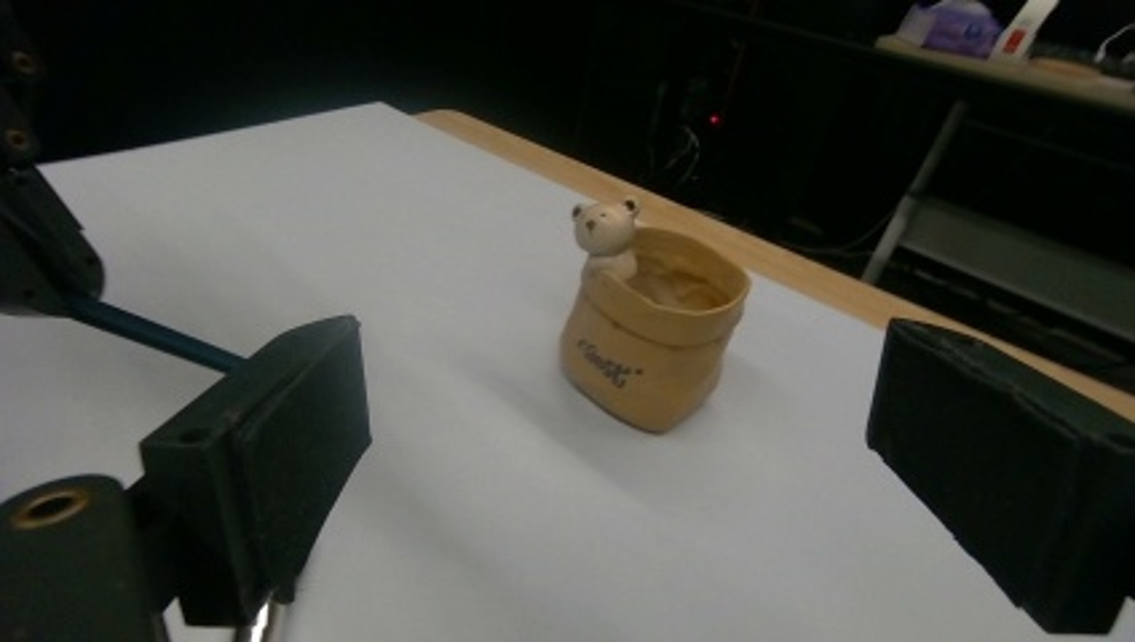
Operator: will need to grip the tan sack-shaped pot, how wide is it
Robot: approx. 7.1 cm
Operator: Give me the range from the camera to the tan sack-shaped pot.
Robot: approx. 25.1 cm
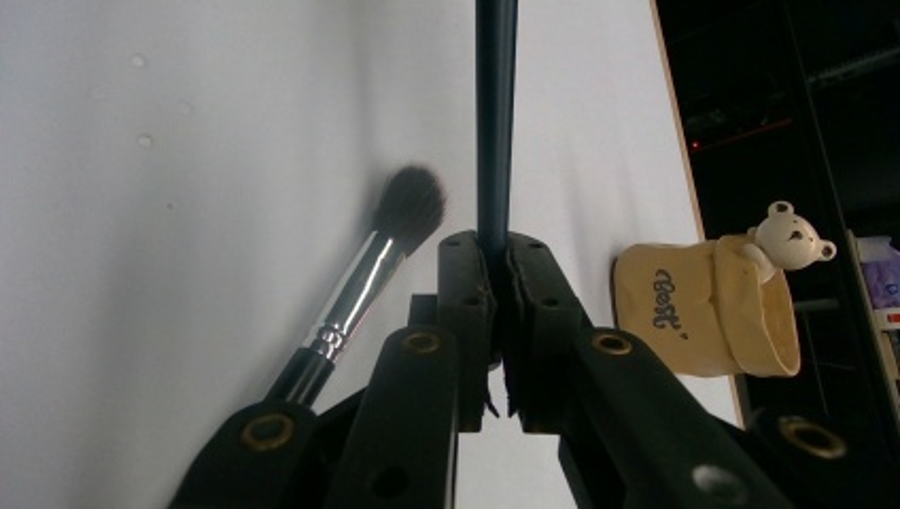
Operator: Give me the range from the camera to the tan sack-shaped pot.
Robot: approx. 23.2 cm
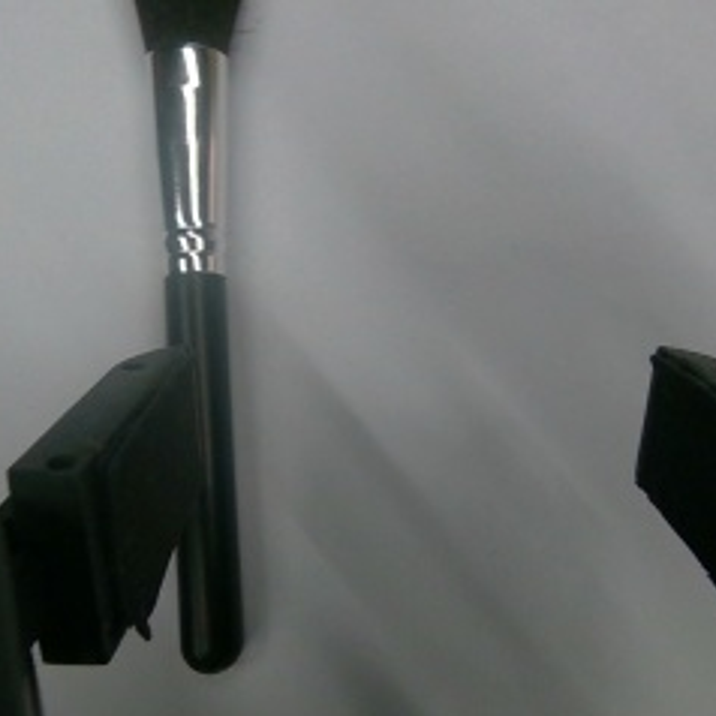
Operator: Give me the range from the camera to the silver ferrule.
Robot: approx. 12.9 cm
